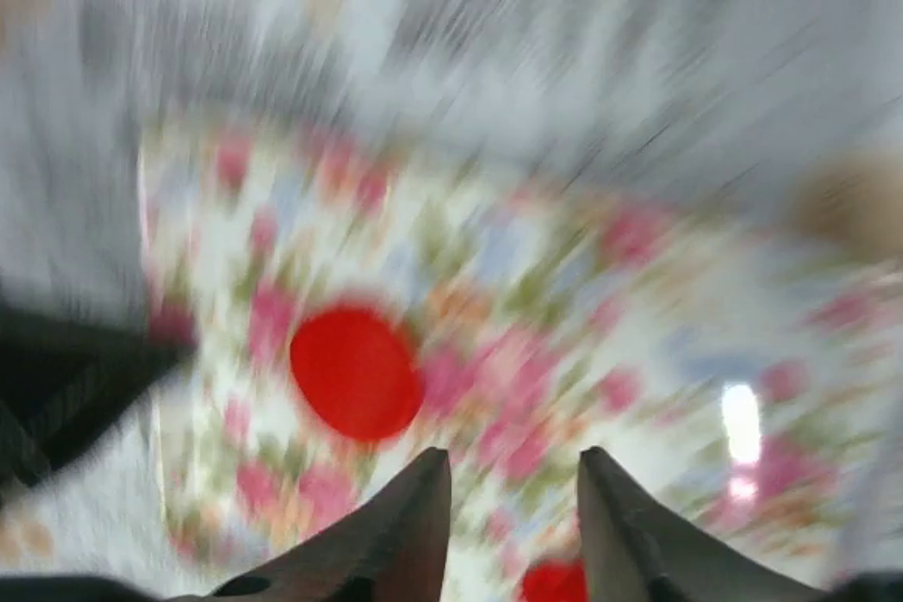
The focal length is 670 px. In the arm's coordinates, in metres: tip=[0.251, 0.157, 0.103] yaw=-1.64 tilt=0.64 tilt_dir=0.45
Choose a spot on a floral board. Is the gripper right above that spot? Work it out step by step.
Floral board: pixel (640, 329)
Going straight down, the gripper lands at: (612, 346)
Gap right in the image: about 0.010 m
Gap up in the image: about 0.007 m
Image right, in the arm's axes = (cos(yaw), sin(yaw)) = (cos(-1.64), sin(-1.64)) = (-0.069, -0.998)
Image up, in the arm's axes = (-sin(yaw), cos(yaw)) = (0.998, -0.069)
Move = gap right * image right + gap up * image up = 0.010 * (-0.069, -0.998) + 0.007 * (0.998, -0.069) = (0.006, -0.010) m
New position = tip + move = (0.251, 0.157) + (0.006, -0.010) = (0.257, 0.147) m
Length of the move = sqrt(0.006^2 + (-0.010)^2) = 0.012 m
Lined up (within 0.02 m)? 0.012 < 0.02, so yes
